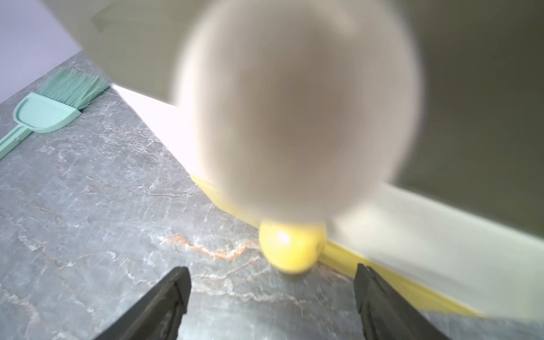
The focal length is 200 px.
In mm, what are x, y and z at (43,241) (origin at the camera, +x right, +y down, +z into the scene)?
(-246, 72, 212)

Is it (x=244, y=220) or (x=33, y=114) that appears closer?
(x=244, y=220)

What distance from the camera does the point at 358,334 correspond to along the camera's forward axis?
0.151m

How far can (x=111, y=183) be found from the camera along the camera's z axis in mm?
238

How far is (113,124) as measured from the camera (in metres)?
0.288

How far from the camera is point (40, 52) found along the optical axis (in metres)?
0.368

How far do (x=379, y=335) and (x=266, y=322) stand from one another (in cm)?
10.1

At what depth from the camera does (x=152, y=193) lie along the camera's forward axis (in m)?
0.226

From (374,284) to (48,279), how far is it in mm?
287

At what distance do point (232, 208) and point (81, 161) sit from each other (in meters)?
0.231

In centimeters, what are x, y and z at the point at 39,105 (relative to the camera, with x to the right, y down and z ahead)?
(-38.0, -9.8, 31.8)

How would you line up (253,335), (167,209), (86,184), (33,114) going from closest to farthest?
(253,335)
(167,209)
(86,184)
(33,114)

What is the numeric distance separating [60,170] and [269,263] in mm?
296

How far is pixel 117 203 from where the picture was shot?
0.225 meters

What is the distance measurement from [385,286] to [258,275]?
11.7 centimetres

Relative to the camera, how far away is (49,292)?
0.187 m

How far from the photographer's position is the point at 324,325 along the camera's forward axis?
0.156m

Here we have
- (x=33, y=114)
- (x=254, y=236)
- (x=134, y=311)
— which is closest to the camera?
(x=134, y=311)

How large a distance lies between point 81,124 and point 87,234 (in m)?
0.178

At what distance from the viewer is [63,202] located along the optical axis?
232 mm

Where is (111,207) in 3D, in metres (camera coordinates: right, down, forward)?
(-0.182, 0.039, 0.223)

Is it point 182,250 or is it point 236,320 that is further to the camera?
point 182,250

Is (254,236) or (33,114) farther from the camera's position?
(33,114)
